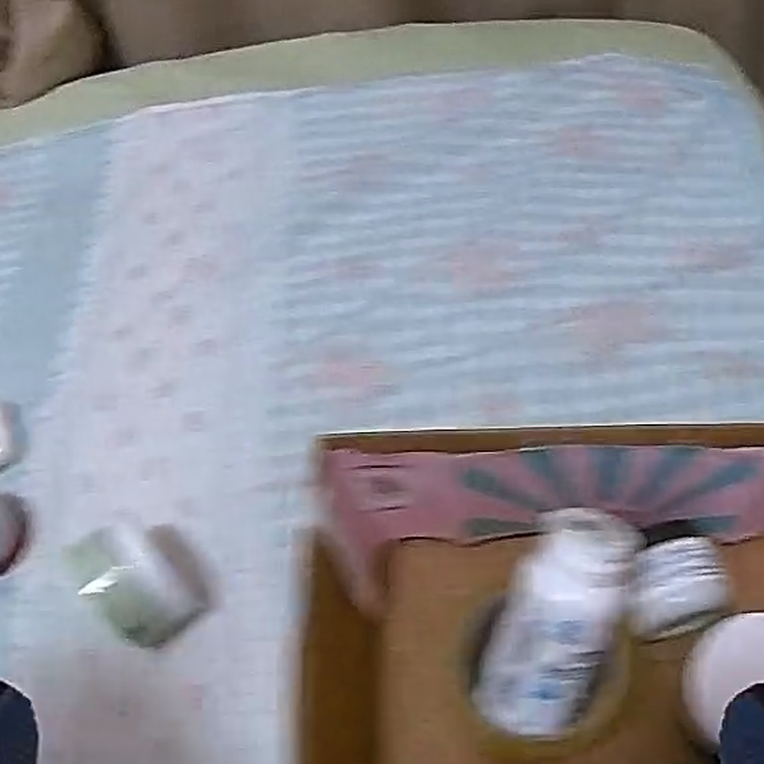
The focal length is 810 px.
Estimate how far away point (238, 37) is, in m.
0.798
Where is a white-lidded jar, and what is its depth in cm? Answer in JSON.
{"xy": [558, 620], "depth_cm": 33.7}
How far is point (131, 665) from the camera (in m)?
0.437
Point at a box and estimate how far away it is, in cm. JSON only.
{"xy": [389, 734], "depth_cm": 39.0}
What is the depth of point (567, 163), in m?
0.577
